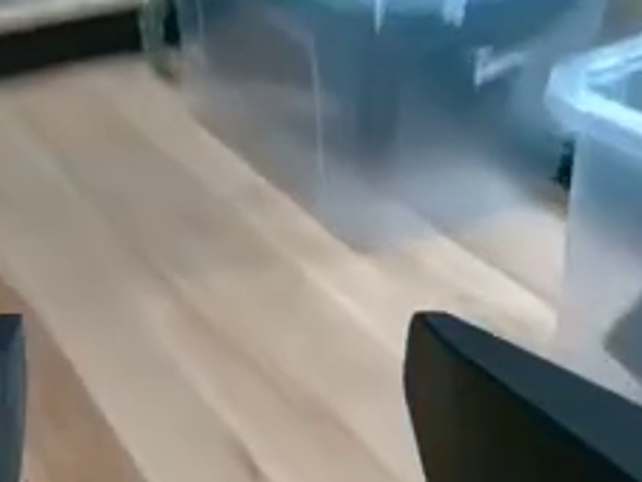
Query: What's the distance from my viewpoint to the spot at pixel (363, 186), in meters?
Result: 0.495 meters
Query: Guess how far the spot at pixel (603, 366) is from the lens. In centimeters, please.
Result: 38.0 centimeters
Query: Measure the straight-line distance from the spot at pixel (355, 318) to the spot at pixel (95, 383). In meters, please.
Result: 0.131 meters
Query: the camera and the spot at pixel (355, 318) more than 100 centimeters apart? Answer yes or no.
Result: no
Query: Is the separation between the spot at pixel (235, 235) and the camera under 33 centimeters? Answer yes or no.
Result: no
